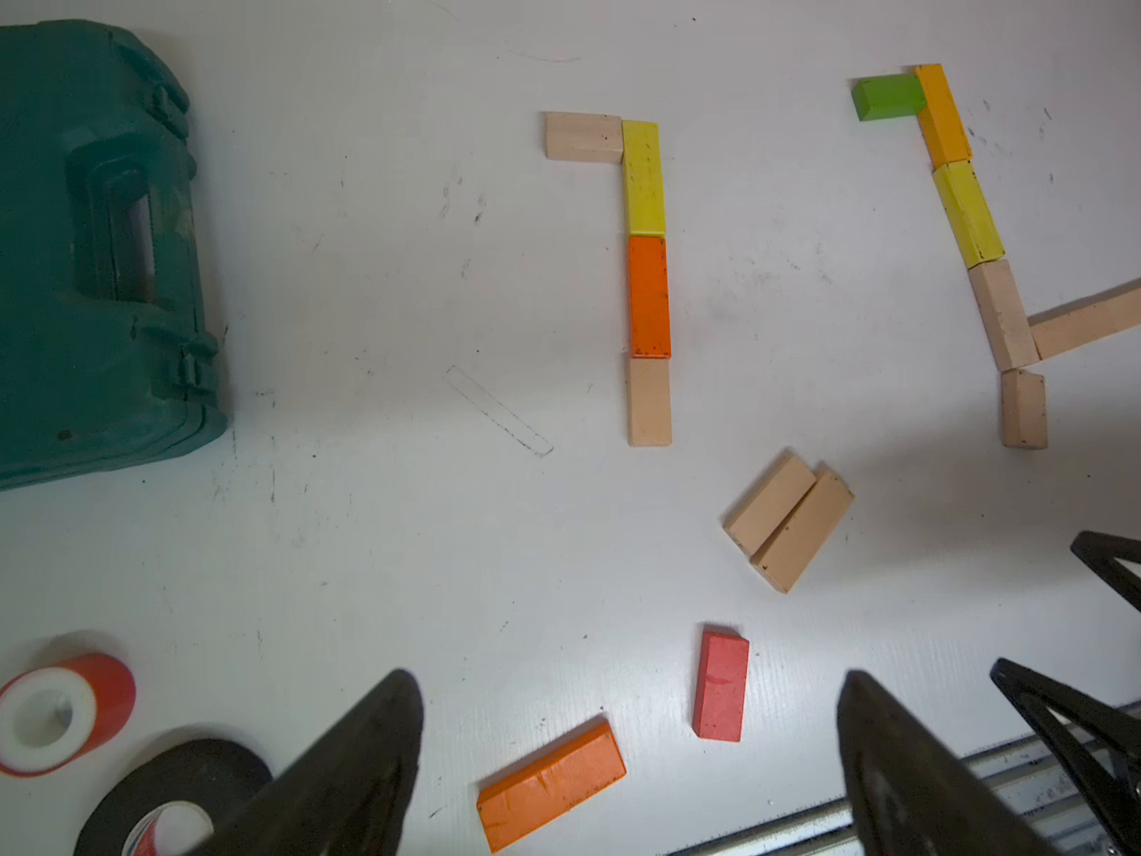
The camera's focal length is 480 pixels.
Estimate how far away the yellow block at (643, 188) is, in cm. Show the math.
Real size ≈ 9.0 cm
Edges: (639, 121), (647, 235)
Apparent size = √((647 - 639)² + (235 - 121)²) = 114 px
Distance = focal length · real size / apparent size = 480 · 9.0 / 114 = 37.9 cm
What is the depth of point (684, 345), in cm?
36.4
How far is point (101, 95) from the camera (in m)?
0.267
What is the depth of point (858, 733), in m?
0.086
